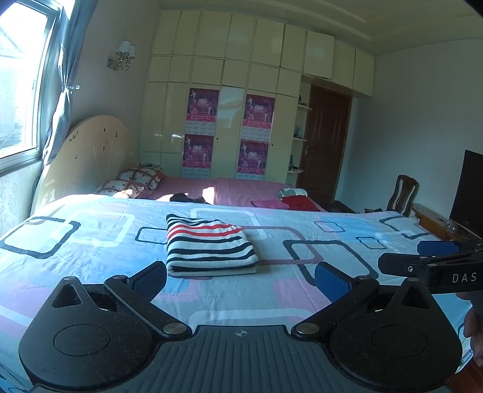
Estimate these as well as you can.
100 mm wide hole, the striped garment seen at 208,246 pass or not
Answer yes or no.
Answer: No
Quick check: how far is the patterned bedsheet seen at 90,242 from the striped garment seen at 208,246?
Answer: Between the patterned bedsheet seen at 90,242 and the striped garment seen at 208,246, the distance is 346 mm.
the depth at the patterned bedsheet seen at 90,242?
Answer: Judging by eye, the patterned bedsheet seen at 90,242 is 533 mm from the camera.
